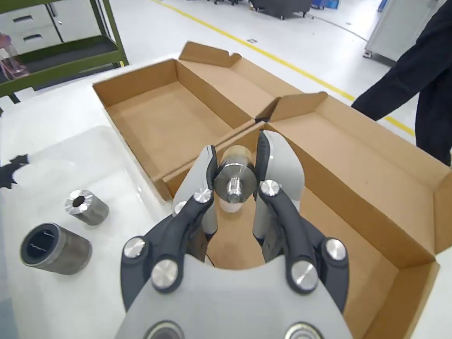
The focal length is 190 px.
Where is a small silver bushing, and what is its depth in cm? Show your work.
Location: (86, 207)
Opposite edges: (69, 196), (105, 219)
Apparent size = sqrt((105 - 69)^2 + (219 - 196)^2) = 43 px
Actual size: about 6.2 cm
Distance = focal length * actual size / apparent size = 190 * 6.2 / 43 = 27.4 cm
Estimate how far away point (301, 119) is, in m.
0.416
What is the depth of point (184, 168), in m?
0.284
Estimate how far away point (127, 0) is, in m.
3.144
